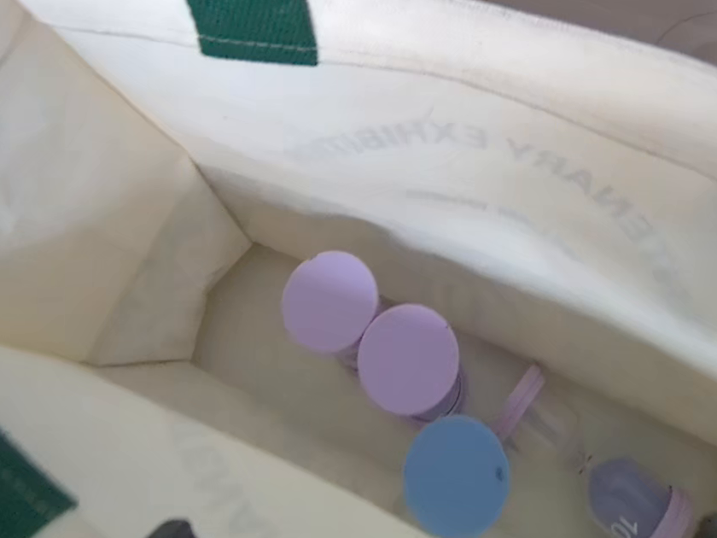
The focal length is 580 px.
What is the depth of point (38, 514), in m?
0.147
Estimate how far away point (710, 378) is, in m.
0.243
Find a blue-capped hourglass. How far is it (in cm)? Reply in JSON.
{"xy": [457, 488], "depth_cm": 22.8}
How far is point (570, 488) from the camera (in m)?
0.311
